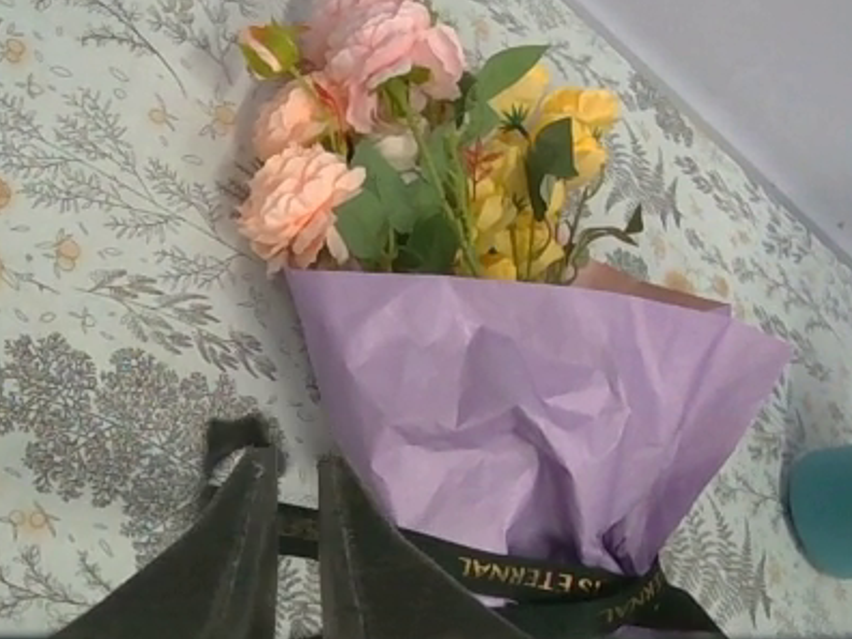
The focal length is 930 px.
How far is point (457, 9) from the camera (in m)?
0.656
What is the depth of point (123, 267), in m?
0.455
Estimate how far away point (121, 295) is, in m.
0.450
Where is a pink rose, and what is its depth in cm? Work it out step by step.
Location: (308, 181)
Edge pixels: (287, 262), (311, 146)
Span in pixels = √((311 - 287)² + (262 - 146)²) = 118 px
True span ≈ 5.9 cm
Depth = focal length × true span / span in pixels = 930 × 5.9 / 118 = 46.5 cm
